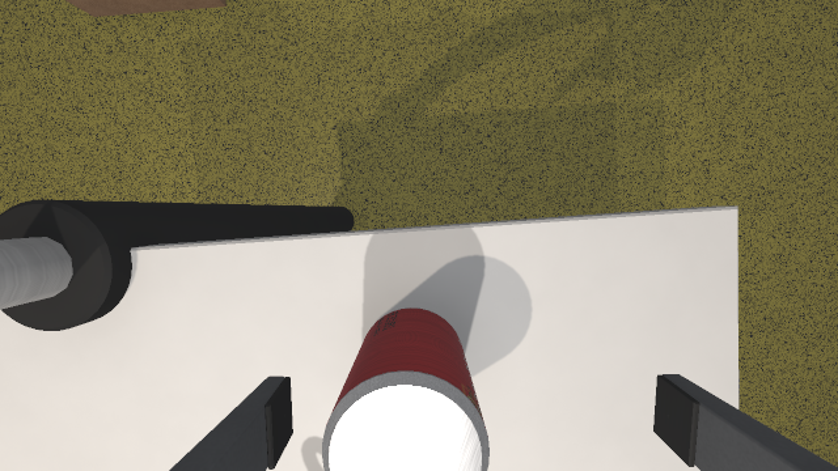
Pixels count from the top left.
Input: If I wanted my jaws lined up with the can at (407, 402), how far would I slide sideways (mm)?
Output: Left by 20mm
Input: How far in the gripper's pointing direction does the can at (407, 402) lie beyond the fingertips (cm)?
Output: 4.9cm
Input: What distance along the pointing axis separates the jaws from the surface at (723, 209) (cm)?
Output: 16.0cm
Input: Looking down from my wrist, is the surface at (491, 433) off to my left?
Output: No
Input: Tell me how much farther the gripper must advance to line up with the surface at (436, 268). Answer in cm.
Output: 16.0cm
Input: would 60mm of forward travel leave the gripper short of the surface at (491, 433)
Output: Yes
